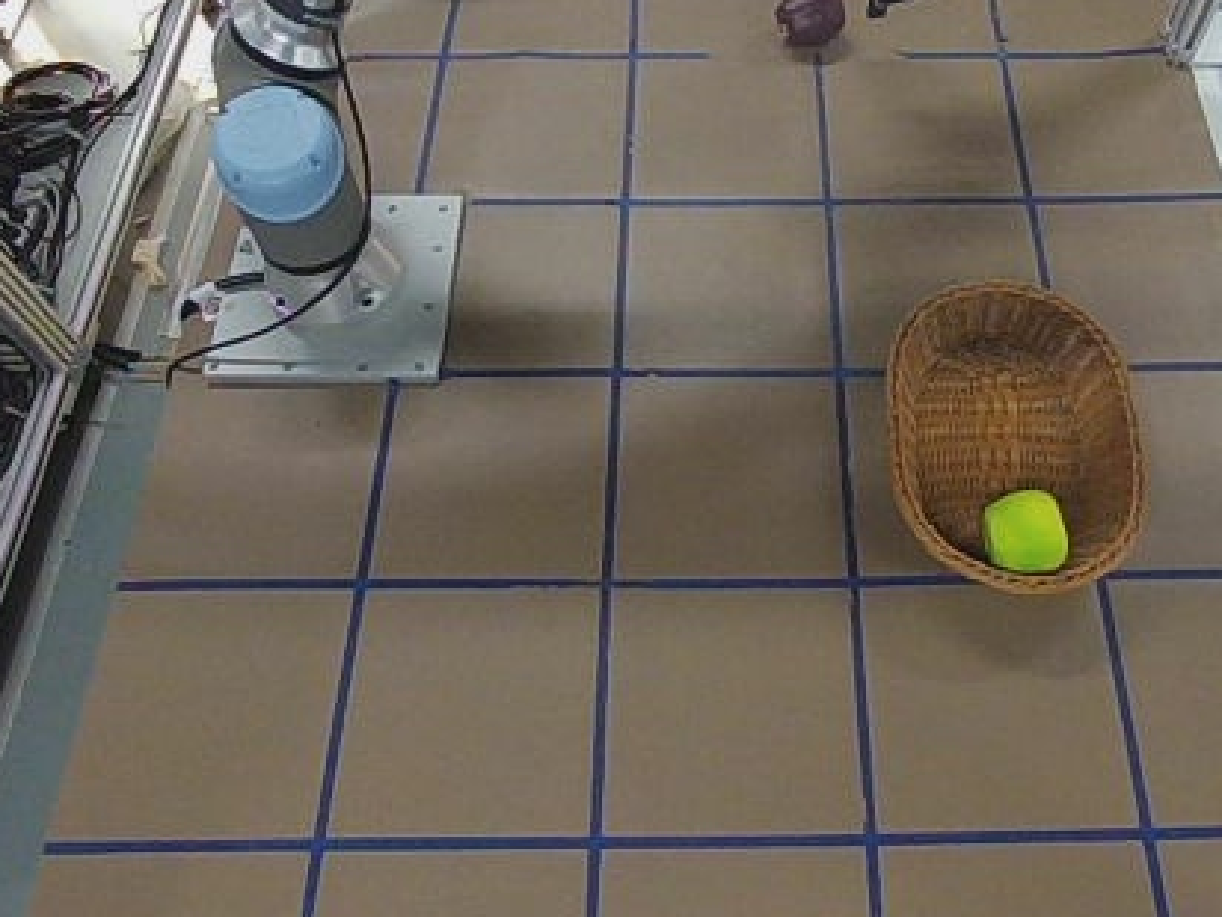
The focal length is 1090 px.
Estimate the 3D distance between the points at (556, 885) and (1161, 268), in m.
0.92
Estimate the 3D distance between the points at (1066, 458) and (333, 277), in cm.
77.6
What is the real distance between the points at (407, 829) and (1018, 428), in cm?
69.6
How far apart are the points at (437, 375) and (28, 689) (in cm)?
119.4
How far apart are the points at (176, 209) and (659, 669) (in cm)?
184.1
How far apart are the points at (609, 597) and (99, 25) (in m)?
2.15
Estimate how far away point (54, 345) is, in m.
1.96
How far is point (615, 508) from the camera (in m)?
1.10
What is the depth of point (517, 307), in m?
1.23
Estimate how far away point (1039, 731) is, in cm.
99.1
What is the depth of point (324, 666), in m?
1.03
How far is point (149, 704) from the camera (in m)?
1.00
